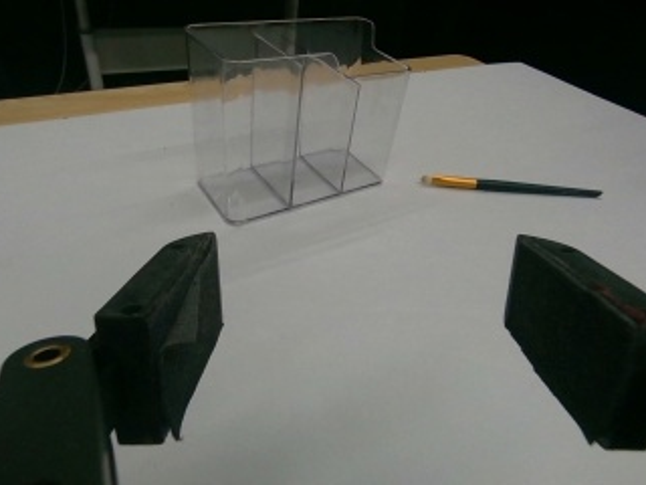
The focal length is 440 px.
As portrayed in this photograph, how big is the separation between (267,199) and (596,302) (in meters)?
0.220

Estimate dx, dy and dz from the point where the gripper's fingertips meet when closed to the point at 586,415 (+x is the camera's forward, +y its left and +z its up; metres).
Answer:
(-0.038, -0.036, -0.022)

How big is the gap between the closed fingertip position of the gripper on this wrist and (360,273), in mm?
142

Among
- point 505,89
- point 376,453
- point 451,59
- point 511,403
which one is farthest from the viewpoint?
point 451,59

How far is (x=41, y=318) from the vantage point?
0.202 m

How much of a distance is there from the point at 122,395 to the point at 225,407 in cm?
12.1

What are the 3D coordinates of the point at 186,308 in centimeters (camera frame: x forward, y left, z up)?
(8.0, 2.5, -1.2)

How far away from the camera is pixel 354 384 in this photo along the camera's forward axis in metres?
0.197

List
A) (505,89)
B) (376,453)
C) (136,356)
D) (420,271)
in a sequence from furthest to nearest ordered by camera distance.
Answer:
(505,89) > (420,271) > (376,453) > (136,356)

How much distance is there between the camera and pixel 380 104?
278mm

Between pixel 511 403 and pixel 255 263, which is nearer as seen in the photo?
pixel 511 403

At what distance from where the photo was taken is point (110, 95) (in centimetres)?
43.4

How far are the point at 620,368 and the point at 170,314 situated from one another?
72 millimetres

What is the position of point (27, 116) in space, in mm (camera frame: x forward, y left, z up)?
(382, 260, 111)

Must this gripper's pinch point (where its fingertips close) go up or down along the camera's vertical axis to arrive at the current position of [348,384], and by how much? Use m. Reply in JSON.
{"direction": "down", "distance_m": 0.056}

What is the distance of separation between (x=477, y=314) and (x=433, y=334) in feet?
0.108

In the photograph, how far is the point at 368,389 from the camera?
0.644 ft

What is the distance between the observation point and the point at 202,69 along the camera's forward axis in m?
0.234

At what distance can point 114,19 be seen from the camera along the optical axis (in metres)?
1.456

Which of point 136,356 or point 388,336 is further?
point 388,336

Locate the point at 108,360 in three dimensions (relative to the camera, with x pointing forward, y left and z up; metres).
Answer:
(0.067, 0.033, -0.018)

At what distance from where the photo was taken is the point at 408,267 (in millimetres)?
263

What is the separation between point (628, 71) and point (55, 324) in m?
0.951

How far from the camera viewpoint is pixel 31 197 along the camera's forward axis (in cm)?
27.0

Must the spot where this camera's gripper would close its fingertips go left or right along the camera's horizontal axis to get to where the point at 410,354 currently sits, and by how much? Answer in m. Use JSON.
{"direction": "right", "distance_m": 0.034}

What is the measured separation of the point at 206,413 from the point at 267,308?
0.062 m

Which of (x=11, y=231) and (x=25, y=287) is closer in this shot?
(x=25, y=287)
